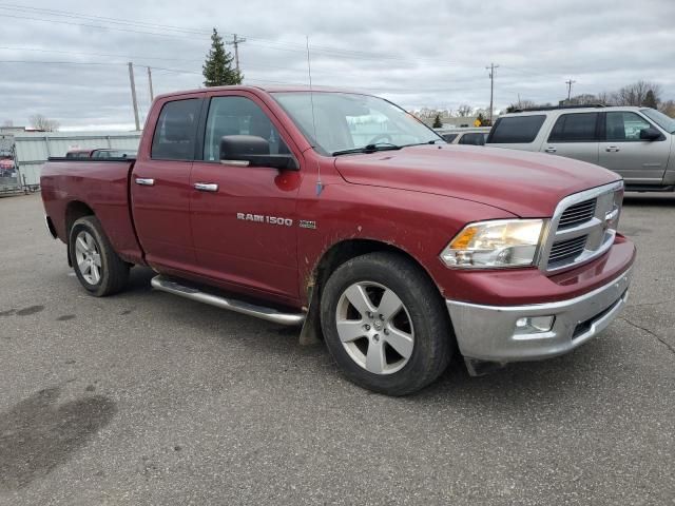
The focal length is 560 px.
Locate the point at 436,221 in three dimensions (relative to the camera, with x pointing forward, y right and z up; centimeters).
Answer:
(287, 50, 16)

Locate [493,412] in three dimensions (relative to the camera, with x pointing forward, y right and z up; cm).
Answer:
(310, 86, -88)

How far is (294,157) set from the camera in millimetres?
3551

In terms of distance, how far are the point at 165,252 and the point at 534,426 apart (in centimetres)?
310

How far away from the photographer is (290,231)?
3.54 meters

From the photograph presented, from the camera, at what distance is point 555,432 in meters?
2.88

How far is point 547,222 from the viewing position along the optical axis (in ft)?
9.07

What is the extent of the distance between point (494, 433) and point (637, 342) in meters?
1.67

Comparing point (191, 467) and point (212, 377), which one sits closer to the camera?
point (191, 467)

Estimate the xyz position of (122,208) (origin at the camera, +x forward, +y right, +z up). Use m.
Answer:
(4.89, -1.86, 0.39)

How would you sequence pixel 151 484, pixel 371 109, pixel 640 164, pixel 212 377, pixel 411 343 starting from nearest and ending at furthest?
pixel 151 484
pixel 411 343
pixel 212 377
pixel 371 109
pixel 640 164

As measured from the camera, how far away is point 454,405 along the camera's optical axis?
319 cm

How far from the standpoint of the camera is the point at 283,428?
120 inches

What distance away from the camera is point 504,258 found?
278cm

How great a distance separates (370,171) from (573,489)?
6.20ft

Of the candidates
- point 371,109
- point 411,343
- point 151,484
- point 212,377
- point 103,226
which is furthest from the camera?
point 103,226

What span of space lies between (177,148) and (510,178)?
2677mm

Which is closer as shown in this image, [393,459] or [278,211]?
[393,459]

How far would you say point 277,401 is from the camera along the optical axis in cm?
334

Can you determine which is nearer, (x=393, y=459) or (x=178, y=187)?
(x=393, y=459)

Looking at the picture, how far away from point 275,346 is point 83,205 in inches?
110

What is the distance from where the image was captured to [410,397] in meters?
3.27

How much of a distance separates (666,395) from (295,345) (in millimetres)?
2386
